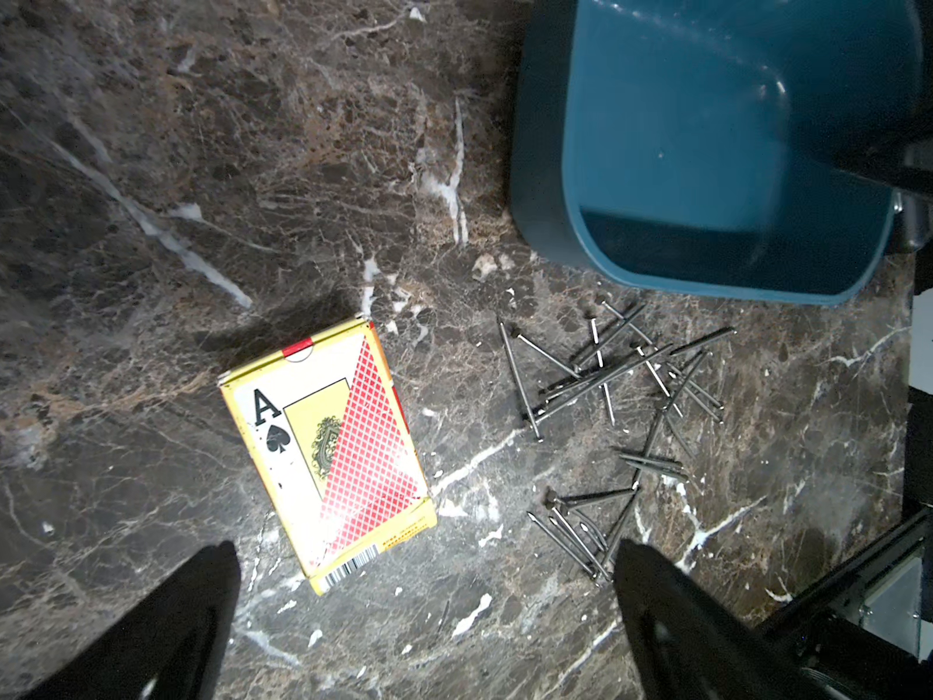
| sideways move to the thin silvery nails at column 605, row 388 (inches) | right: 5 |
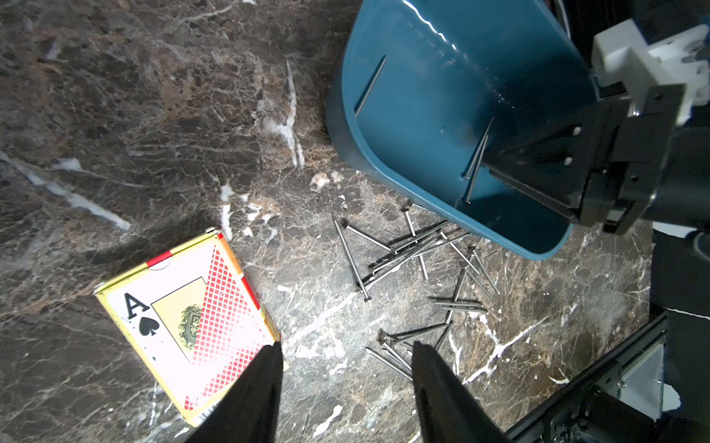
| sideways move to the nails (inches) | right: 3 |
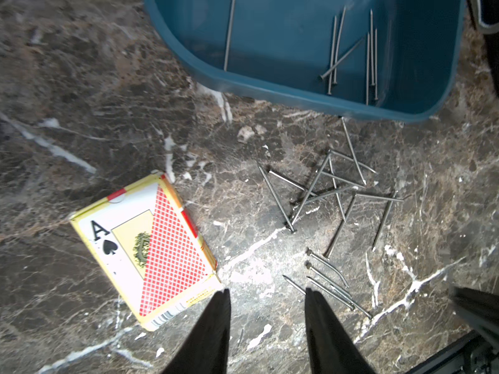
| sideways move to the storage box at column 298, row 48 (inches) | right: 1 |
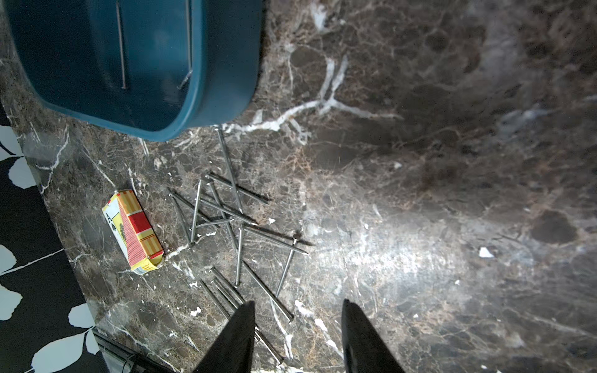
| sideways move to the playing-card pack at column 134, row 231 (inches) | left: 8 |
